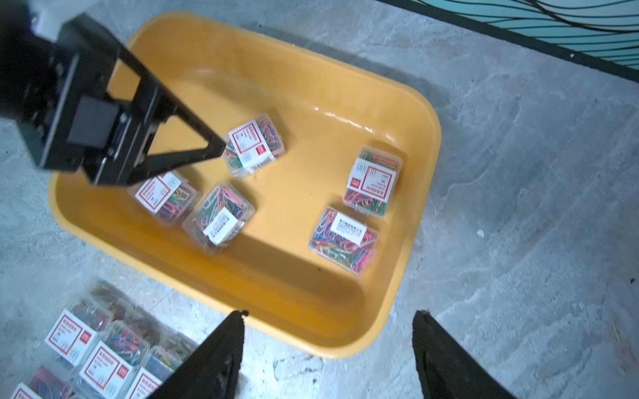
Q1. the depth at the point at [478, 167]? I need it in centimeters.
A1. It's 28.2 cm away.

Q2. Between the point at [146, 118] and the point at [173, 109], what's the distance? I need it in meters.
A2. ~0.016 m

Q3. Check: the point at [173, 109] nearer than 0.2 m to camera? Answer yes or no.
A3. yes

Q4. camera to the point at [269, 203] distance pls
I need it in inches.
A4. Around 11.1 in.

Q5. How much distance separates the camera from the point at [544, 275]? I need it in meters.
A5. 0.256 m or so.

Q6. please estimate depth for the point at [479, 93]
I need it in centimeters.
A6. The camera is 30.1 cm from the point at [479, 93].

